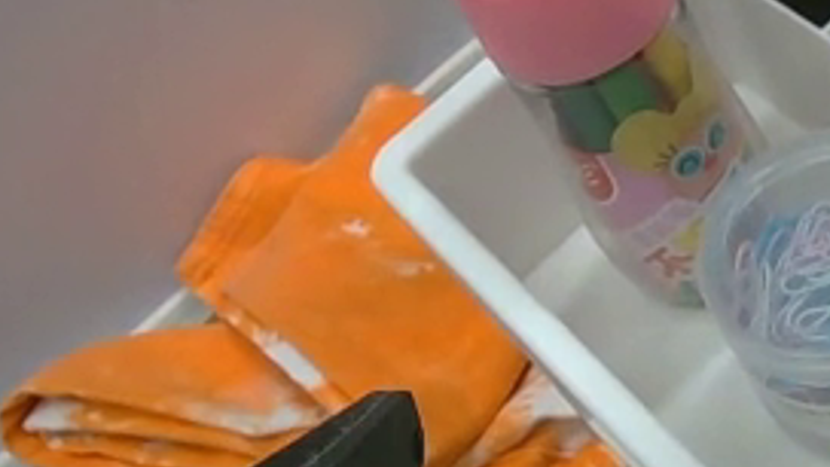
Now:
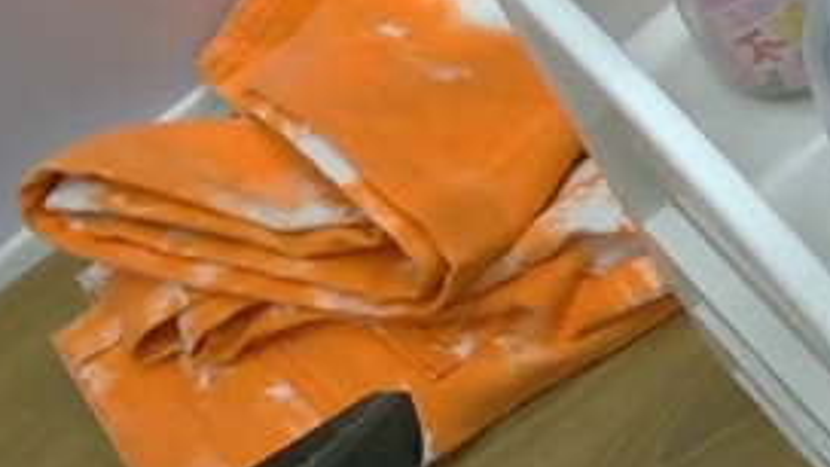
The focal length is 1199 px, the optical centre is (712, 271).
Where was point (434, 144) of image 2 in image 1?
[399, 342]
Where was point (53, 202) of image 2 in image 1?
[32, 424]
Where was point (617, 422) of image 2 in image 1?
out of view
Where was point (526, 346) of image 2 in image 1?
out of view
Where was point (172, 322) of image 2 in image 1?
out of view
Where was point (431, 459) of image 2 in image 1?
out of view
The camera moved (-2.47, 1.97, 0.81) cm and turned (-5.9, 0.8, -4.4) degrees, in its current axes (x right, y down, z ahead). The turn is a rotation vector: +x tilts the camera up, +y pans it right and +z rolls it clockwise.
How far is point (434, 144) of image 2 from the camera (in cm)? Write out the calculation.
Same point in image 1: (399, 342)
Lens distortion: small
Without the rotation = (399, 342) rotated by (5.9, -0.8, 4.4) degrees = (381, 194)
Shift in x = 381 - 434 = -53 px
Pixels from centre = 381 - 712 = -331 px
Depth = (focal length * move right - pixels from centre * move ahead) / shift = (1199 * (-2.47) - (-331) * 0.81) / (-53) = (-2961.53 - (-268.11)) / (-53) = -2693.42 / (-53) = 50.8 cm
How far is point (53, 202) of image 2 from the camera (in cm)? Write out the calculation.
Same point in image 1: (32, 424)
Lens distortion: too large to triangulate
Depth ~ 51.7 cm
